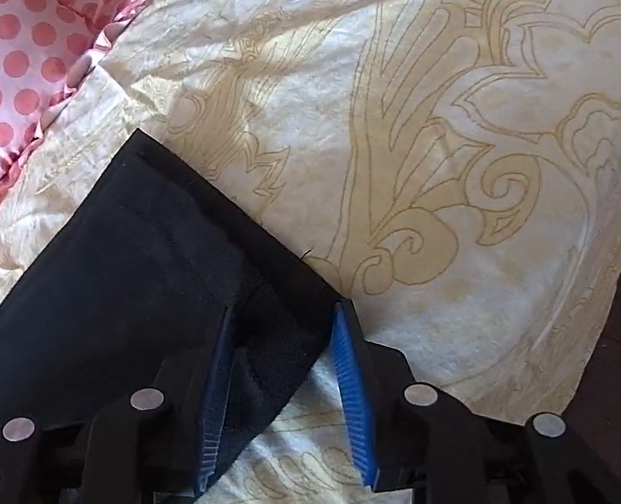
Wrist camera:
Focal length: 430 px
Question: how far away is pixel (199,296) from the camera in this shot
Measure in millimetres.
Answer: Around 152 millimetres.

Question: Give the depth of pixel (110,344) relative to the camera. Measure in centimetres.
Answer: 16.0 centimetres.

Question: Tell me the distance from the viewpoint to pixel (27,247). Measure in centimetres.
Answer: About 27.4 centimetres from the camera.

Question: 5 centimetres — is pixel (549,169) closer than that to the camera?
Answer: no

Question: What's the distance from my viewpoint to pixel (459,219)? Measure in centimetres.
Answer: Somewhere near 12.5 centimetres.

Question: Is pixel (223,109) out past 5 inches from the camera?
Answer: yes

